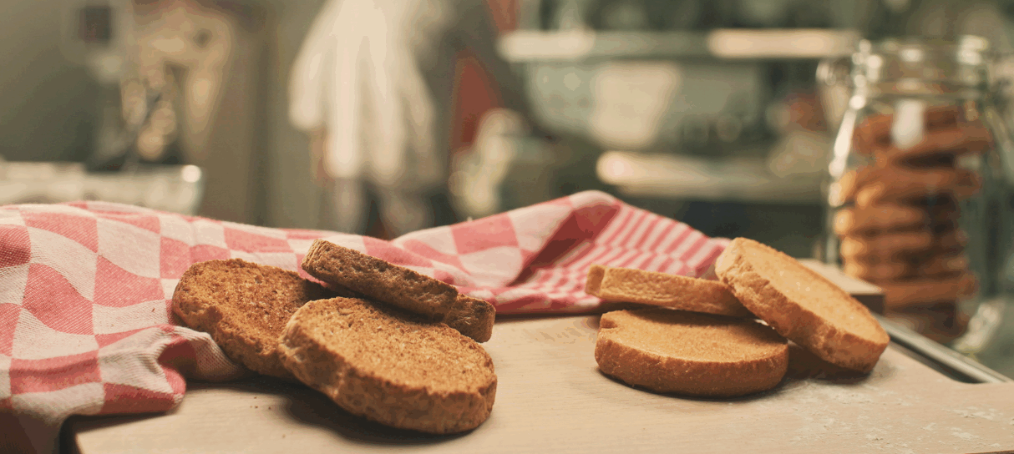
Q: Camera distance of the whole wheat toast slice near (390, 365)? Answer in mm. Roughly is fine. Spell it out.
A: four hundred thirty millimetres
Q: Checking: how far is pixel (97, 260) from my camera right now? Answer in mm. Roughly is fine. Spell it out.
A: five hundred thirteen millimetres
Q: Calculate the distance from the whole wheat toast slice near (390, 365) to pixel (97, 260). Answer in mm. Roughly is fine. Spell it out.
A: one hundred eighty-seven millimetres
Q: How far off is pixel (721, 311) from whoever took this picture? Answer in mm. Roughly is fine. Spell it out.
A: five hundred forty millimetres
